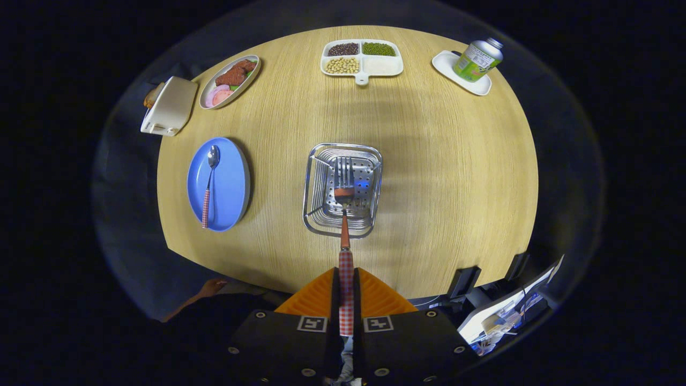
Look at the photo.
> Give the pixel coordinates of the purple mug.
Not in frame
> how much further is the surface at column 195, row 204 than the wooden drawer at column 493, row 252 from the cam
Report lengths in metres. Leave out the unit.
Not in this picture
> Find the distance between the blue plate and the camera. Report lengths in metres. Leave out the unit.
0.288
